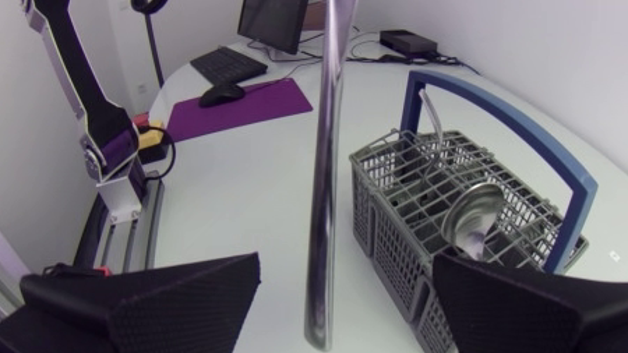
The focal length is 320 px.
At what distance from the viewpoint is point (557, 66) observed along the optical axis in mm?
572

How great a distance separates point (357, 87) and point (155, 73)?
2391 millimetres

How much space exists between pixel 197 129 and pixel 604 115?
0.93m

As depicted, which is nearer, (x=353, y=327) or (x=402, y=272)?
(x=402, y=272)

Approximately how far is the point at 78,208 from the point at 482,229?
6.620 ft

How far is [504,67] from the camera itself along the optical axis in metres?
0.76

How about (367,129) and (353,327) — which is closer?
(353,327)

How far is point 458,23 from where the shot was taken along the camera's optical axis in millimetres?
901

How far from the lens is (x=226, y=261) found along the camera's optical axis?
0.09 meters

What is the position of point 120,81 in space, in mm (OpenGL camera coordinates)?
(-1744, 833, -2360)

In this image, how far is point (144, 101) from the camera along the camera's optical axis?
2.60m

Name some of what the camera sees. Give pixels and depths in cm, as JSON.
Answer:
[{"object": "metal spoon", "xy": [475, 216], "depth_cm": 16.1}]

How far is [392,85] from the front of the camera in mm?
803

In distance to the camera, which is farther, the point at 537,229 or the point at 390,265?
the point at 390,265

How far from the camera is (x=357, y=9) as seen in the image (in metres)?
1.67

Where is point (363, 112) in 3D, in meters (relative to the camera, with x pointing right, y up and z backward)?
(0.108, 0.142, -0.684)

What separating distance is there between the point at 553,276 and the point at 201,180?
53.6cm

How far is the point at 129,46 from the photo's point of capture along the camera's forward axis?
2284mm
